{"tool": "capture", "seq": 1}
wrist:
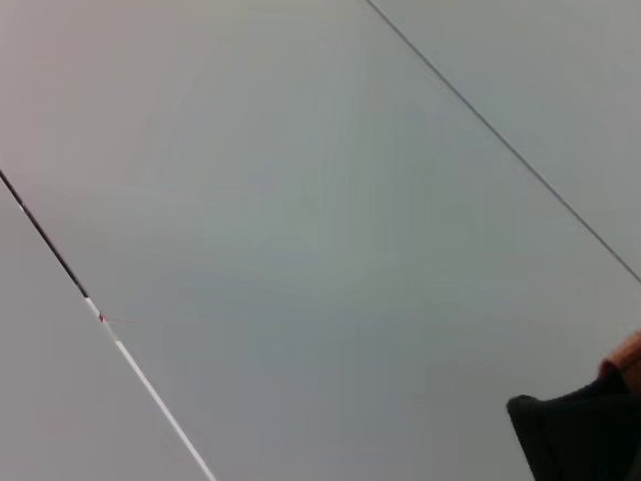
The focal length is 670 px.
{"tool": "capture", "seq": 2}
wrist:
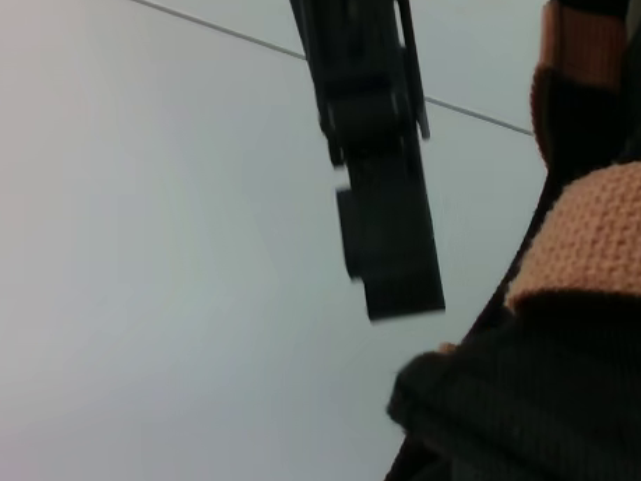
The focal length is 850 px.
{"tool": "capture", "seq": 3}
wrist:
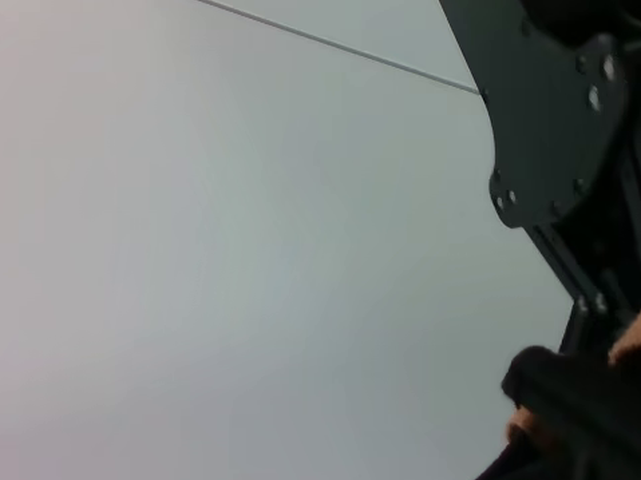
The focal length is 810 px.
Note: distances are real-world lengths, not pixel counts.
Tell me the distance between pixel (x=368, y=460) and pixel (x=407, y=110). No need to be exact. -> approx 23 centimetres
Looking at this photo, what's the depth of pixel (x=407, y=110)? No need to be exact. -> Looks like 56 centimetres.
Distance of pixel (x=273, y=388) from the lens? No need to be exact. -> Depth: 51 centimetres.
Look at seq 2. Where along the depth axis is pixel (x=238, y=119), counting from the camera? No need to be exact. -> Maybe 55 centimetres.
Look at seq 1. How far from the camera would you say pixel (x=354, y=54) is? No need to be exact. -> I'd say 59 centimetres.
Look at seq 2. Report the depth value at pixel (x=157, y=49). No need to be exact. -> Around 57 centimetres.
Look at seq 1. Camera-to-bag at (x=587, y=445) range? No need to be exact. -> Somewhere near 18 centimetres.
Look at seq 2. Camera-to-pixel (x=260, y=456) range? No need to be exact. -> I'd estimate 48 centimetres.
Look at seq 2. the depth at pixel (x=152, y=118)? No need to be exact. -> Approximately 55 centimetres.
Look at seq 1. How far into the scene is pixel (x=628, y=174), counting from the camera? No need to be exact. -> 58 centimetres or so.
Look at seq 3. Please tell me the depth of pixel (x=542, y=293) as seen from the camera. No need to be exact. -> 51 centimetres, roughly.
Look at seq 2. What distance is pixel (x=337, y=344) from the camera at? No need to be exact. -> Around 50 centimetres.
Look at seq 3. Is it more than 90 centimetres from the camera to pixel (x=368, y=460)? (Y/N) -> N
